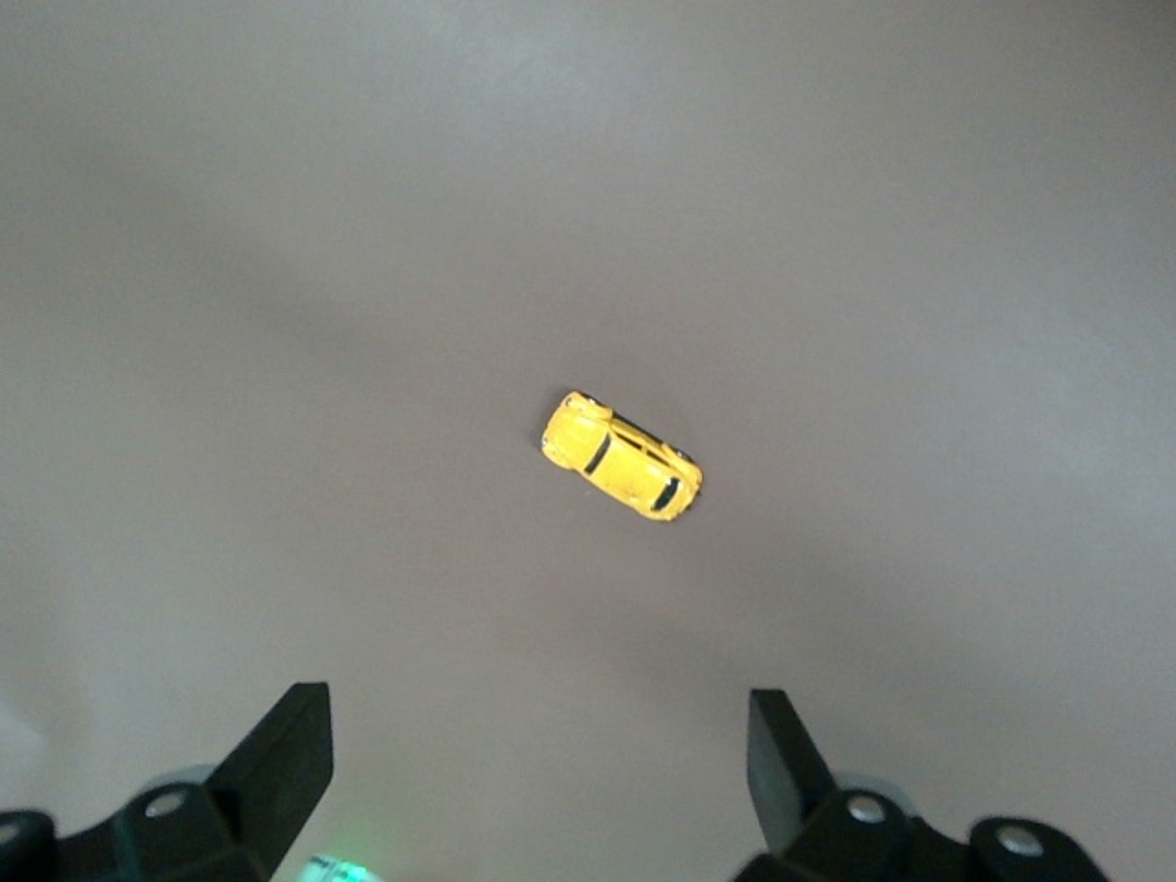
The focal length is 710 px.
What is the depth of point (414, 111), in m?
0.438
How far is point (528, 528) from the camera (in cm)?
49.5
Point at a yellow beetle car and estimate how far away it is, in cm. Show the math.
Location: (590, 440)
Edges: (551, 417), (693, 501)
Size in the image = sqrt((693 - 551)^2 + (501 - 417)^2) = 165 px
Physical size: about 10.6 cm
Distance from the camera = focal length * physical size / size in the image = 710 * 10.6 / 165 = 45.6 cm
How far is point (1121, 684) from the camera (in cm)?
47.2
